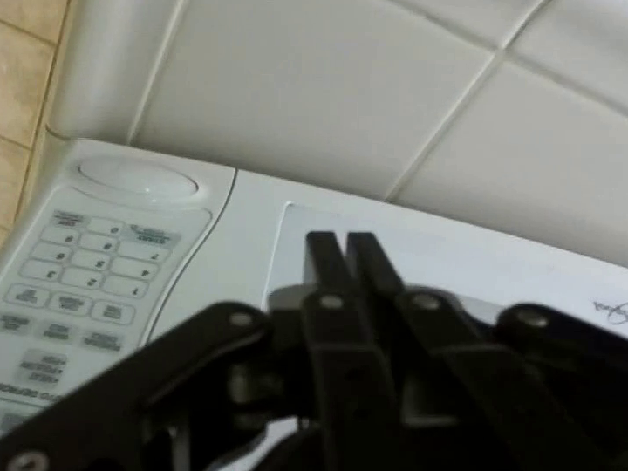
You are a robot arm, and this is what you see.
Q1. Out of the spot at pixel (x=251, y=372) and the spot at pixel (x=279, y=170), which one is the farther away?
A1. The spot at pixel (x=279, y=170).

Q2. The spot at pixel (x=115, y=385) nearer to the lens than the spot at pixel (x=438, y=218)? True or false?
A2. True.

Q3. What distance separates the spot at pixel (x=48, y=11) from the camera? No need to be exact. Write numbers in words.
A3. One hundred twenty-eight centimetres.

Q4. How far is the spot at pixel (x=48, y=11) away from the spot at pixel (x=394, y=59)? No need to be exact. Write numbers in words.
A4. One hundred nineteen centimetres.

